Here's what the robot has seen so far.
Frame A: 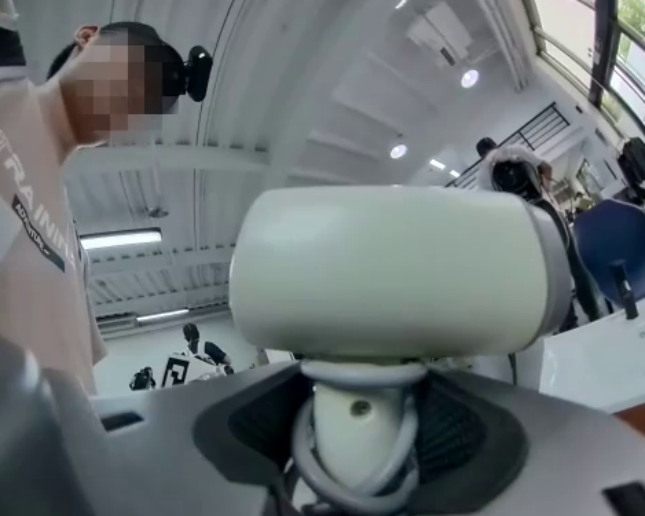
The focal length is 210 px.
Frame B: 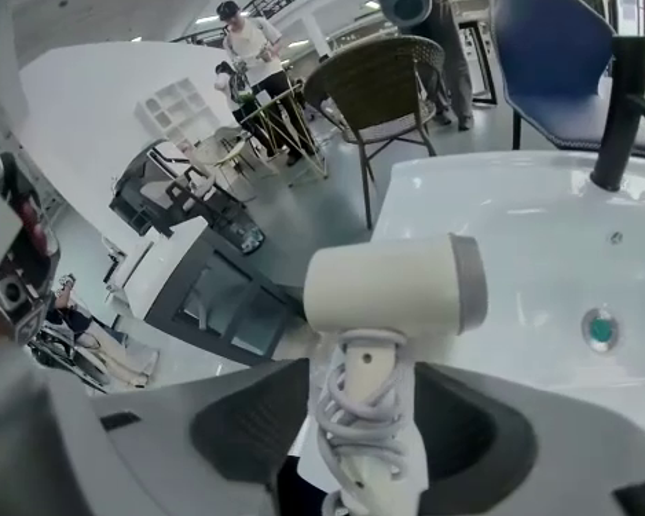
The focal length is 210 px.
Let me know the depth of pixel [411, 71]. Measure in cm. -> 44.7 cm
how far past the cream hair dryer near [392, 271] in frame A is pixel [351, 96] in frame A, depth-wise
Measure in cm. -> 444.1 cm
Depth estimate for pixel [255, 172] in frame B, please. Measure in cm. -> 294.4 cm
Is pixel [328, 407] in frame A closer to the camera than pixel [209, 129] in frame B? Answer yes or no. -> Yes
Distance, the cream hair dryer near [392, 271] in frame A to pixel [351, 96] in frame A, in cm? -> 611.9 cm
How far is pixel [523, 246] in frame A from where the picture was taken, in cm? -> 4.9 cm
